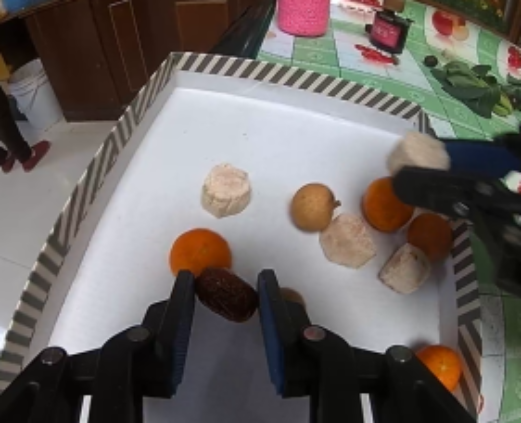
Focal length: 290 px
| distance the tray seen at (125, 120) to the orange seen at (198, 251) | 9.7 cm |
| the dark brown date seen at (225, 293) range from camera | 11.3 cm |
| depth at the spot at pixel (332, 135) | 22.4 cm |
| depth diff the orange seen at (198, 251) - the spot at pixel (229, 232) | -3.4 cm |
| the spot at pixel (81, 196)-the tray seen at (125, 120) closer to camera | the spot at pixel (81, 196) |
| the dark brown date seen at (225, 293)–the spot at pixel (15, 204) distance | 145.0 cm |
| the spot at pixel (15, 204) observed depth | 101.7 cm |
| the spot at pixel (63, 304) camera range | 12.3 cm |
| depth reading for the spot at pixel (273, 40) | 34.3 cm |
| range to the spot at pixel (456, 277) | 14.5 cm |
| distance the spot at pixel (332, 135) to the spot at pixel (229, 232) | 12.1 cm |
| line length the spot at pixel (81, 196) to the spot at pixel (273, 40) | 32.9 cm |
